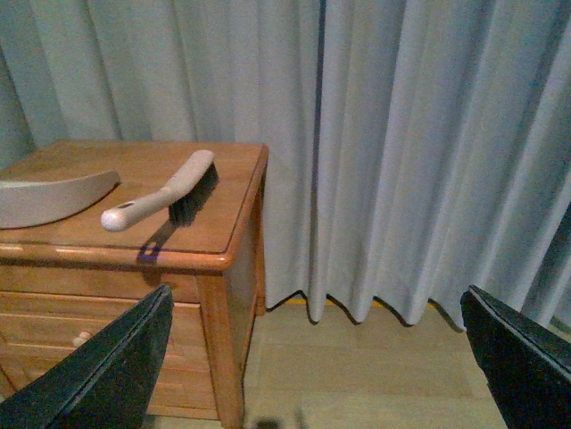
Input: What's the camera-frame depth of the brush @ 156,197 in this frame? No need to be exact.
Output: Depth: 0.41 m.
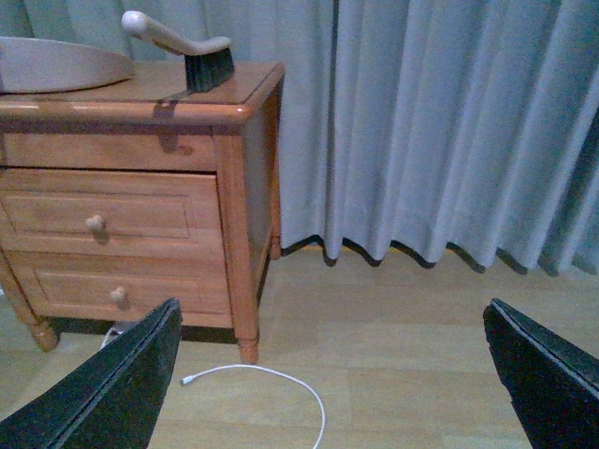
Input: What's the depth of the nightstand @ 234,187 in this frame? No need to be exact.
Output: Depth: 0.50 m.
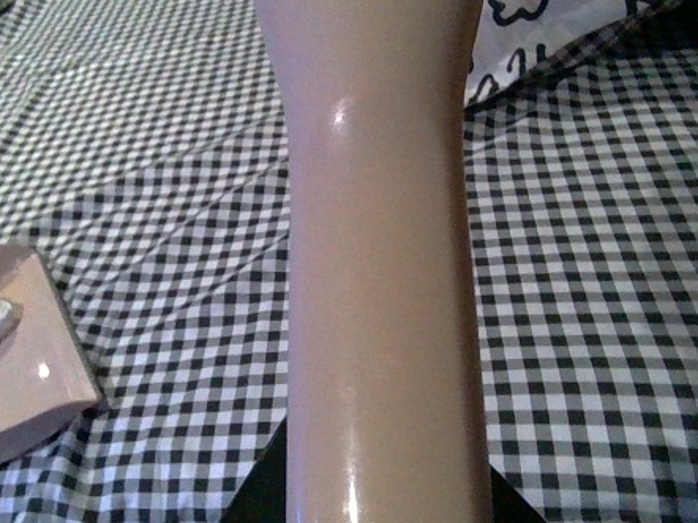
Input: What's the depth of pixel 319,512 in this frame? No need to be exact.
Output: Depth: 0.07 m.
